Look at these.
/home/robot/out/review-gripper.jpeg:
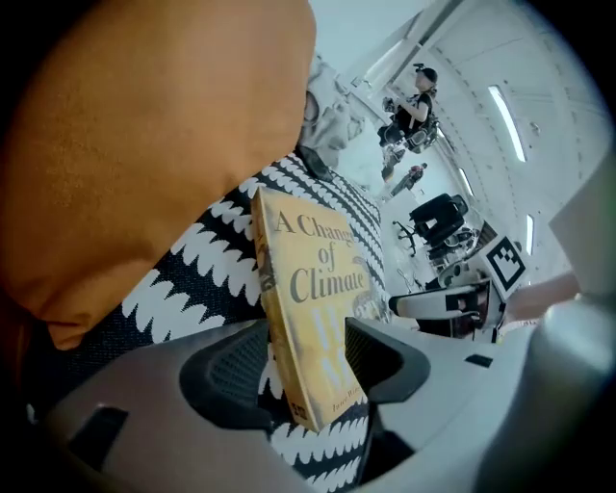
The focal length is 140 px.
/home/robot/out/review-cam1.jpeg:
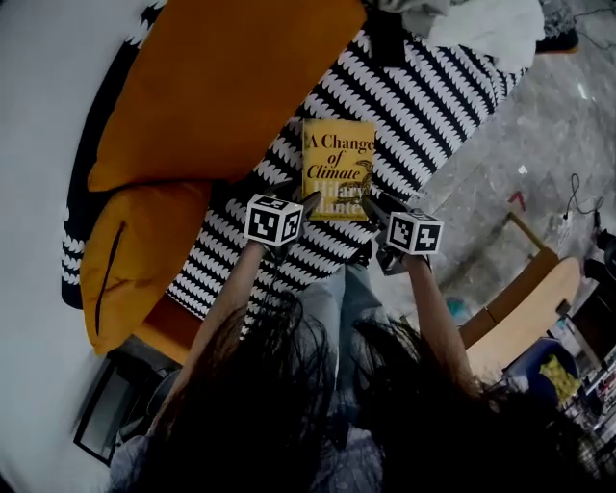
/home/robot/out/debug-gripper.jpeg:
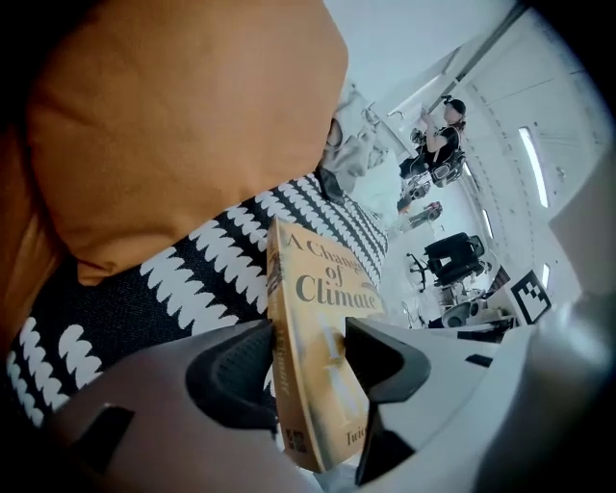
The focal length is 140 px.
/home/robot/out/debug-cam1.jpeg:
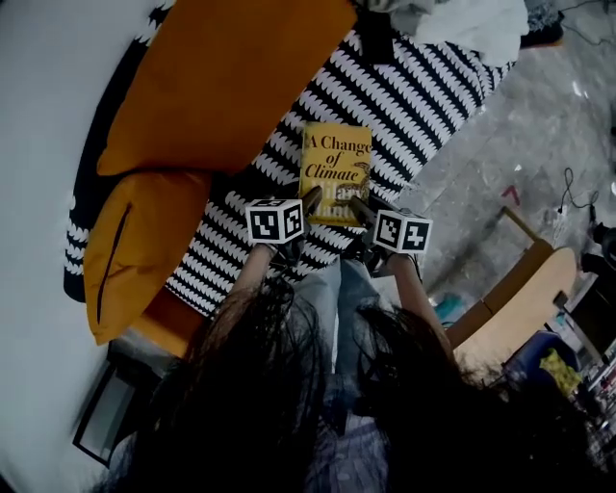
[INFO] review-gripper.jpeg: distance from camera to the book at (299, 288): 12.7 cm.
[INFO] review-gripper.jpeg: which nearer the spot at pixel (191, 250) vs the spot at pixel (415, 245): The spot at pixel (191, 250).
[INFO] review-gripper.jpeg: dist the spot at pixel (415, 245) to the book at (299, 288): 340.7 cm.
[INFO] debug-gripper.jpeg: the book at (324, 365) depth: 8.4 cm.
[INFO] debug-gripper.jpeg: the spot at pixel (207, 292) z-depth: 13.4 cm.
